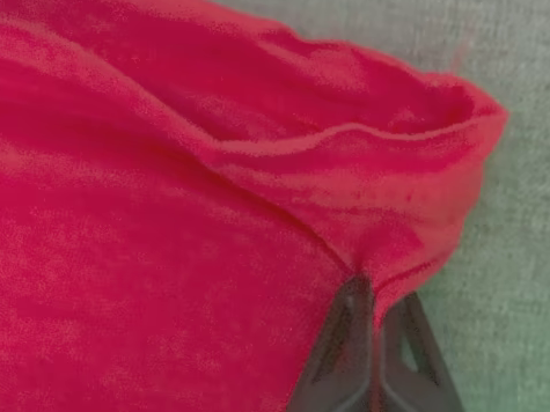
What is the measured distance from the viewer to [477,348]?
4.24 inches

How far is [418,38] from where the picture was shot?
4.53 inches

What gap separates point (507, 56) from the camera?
11.2 cm

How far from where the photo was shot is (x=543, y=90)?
0.110 metres
